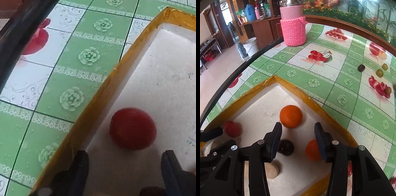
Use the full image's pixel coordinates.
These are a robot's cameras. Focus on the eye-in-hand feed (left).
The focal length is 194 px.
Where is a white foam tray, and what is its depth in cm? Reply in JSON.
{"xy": [127, 64], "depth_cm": 14.5}
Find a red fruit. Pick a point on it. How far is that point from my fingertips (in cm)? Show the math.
Where the fingertips would meet: pixel (123, 155), depth ≈ 13.1 cm
Red fruit: pixel (132, 129), depth ≈ 12.1 cm
Forward = object depth - fingertip depth = 12.1 - 13.1 = -1.0 cm
Right of the fingertips ≈ 0.6 cm
Down from the fingertips ≈ -2.0 cm
Total distance = √(forward² + right² + down²) = √((-1.0)² + 0.6² + (-2.0)²) = 2.3 cm
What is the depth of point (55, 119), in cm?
14.9
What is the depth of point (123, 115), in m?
0.125
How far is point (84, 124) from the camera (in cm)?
11.7
